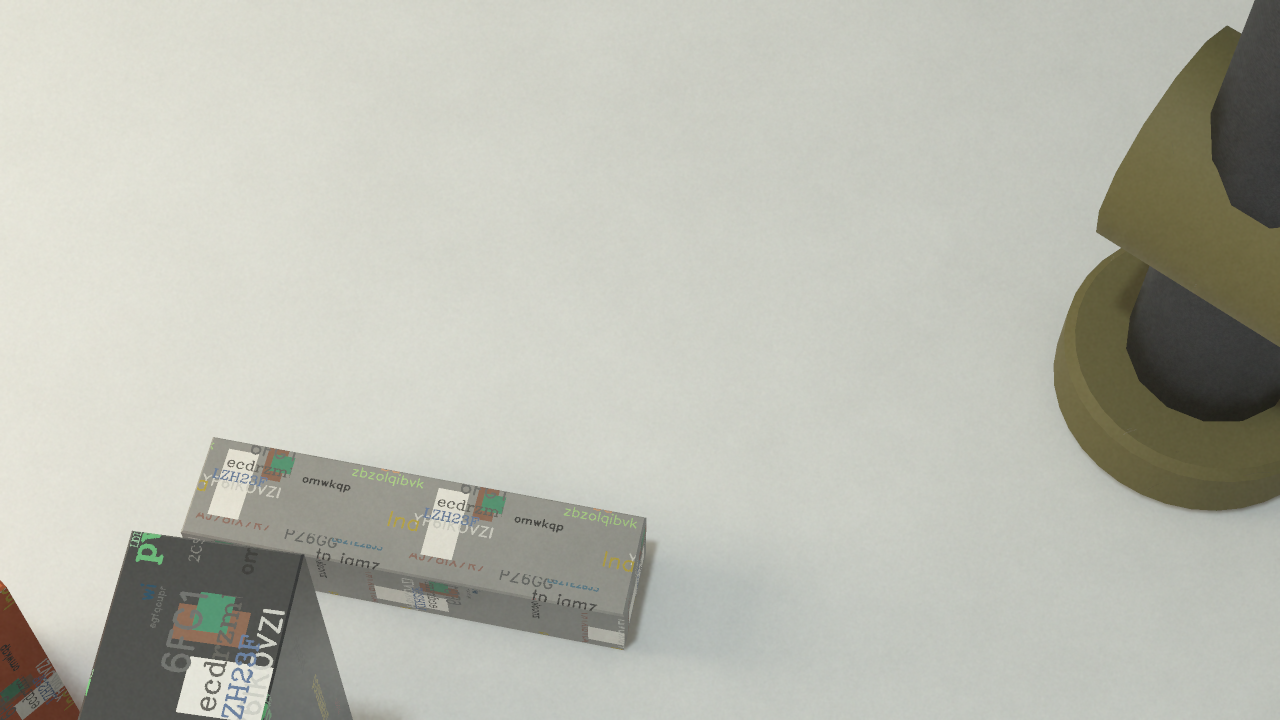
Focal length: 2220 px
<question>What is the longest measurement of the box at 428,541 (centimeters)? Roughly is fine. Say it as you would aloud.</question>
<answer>Nineteen centimetres.</answer>
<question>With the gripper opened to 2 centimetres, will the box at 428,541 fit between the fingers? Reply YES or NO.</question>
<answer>NO.</answer>
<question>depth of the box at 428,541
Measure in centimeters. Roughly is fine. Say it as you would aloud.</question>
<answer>Ninety centimetres.</answer>
